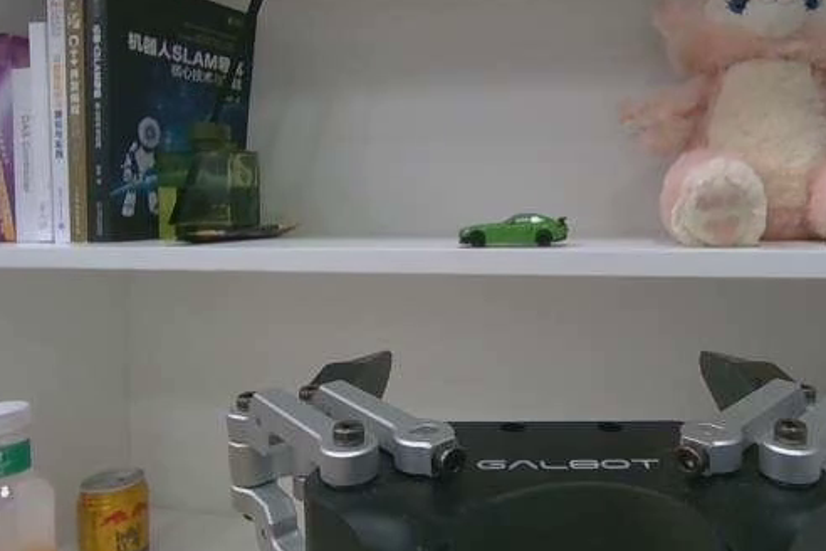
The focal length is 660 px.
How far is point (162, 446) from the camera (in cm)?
82.1
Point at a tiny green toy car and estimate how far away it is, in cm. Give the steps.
Location: (514, 230)
Endpoints: (460, 230), (568, 230)
Size in pixels = 568 − 460 = 108 px
Actual size ≈ 8.0 cm
Distance = focal length × actual size / size in pixels = 660 × 8.0 / 108 = 48.9 cm
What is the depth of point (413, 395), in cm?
74.4
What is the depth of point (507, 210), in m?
0.714
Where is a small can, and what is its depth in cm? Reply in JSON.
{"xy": [109, 519], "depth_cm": 66.8}
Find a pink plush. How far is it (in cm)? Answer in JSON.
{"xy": [781, 103], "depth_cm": 52.4}
